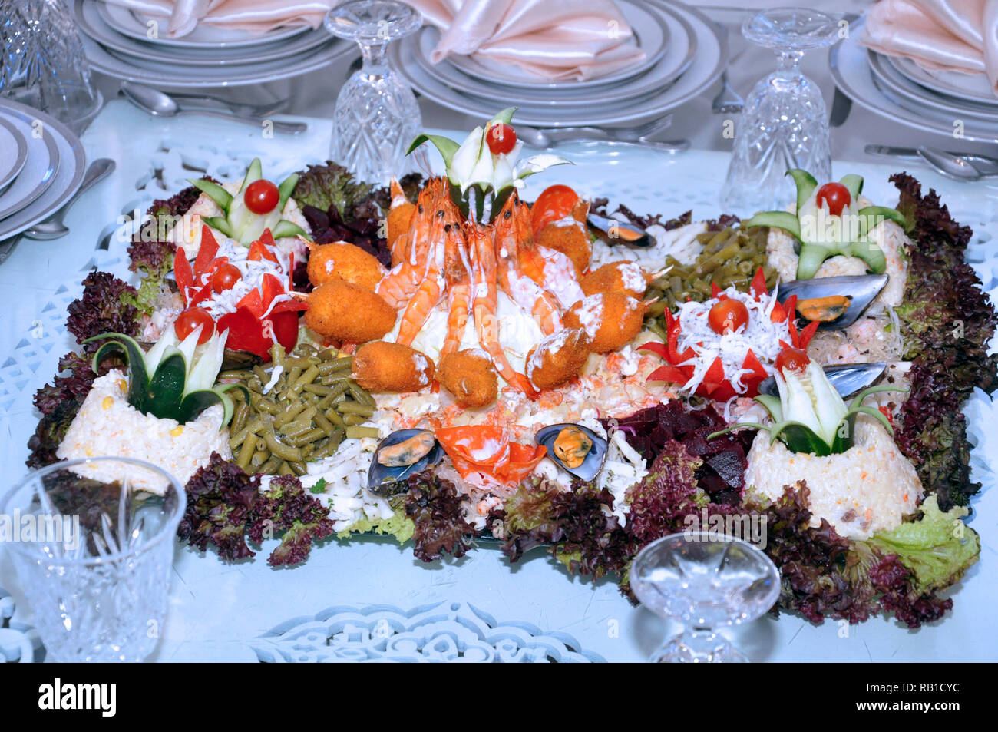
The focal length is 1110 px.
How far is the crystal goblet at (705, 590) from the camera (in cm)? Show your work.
Edges: (630, 586), (781, 586)
True size ~ 25.0 cm
Size in the image = 781 - 630 = 151 px
Depth = focal length * true size / size in the image = 1110 * 25.0 / 151 = 183.8 cm
